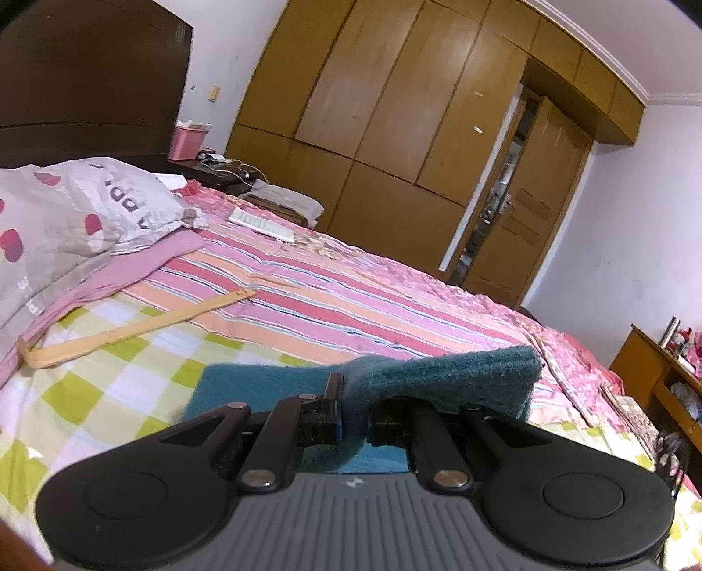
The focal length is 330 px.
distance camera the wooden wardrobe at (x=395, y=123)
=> 1.83 metres.
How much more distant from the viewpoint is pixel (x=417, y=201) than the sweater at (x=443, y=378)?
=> 1.95 metres.
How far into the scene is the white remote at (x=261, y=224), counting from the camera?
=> 0.94 metres.
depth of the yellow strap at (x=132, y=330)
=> 0.35 metres.
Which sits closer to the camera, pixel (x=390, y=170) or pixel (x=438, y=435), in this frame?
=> Pixel (x=438, y=435).
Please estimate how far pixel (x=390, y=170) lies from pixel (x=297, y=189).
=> 0.61 metres.
